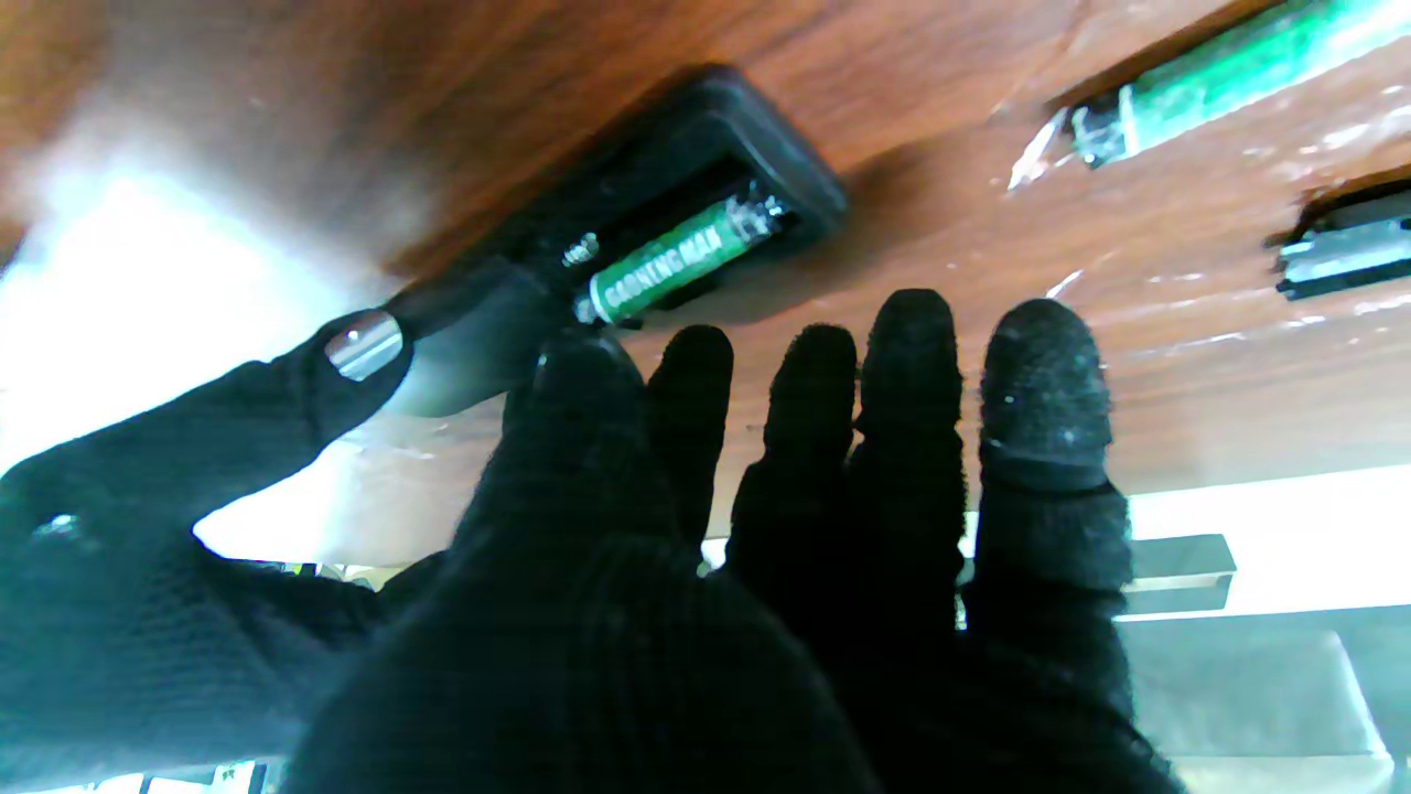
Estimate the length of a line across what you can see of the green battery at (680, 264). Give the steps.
True size ≈ 1.1 cm
Edges: (663, 234), (691, 282)
Apparent size = √((691 - 663)² + (282 - 234)²) = 56 px
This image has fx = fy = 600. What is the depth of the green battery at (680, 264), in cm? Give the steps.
Depth = focal length × true size / apparent size = 600 × 1.1 / 56 = 11.8 cm
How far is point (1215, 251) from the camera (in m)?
0.14
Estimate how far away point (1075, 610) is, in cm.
9.4
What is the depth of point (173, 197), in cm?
11.2
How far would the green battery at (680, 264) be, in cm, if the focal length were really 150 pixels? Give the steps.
Depth = focal length × true size / apparent size = 150 × 1.1 / 56 = 2.9 cm
